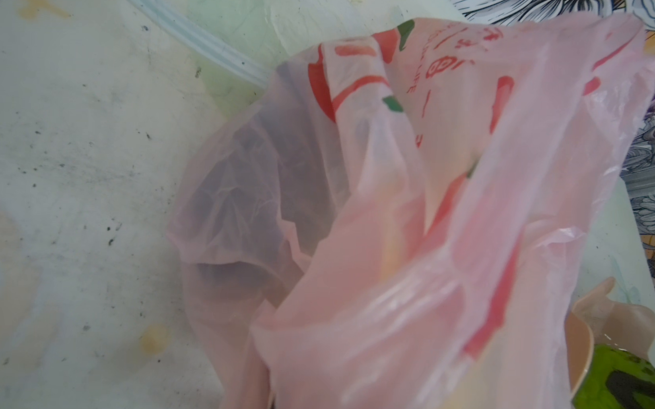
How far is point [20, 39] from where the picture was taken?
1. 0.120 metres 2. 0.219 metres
1. 0.120 metres
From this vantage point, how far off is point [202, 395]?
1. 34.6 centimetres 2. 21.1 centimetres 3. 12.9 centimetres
3. 12.9 centimetres
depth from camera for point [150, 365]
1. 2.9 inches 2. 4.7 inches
2. 4.7 inches
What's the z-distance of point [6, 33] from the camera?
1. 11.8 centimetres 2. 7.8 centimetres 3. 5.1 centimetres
1. 11.8 centimetres
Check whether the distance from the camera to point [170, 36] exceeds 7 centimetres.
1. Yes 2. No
1. Yes
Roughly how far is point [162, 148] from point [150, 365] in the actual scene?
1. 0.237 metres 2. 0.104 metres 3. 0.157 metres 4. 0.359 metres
2. 0.104 metres
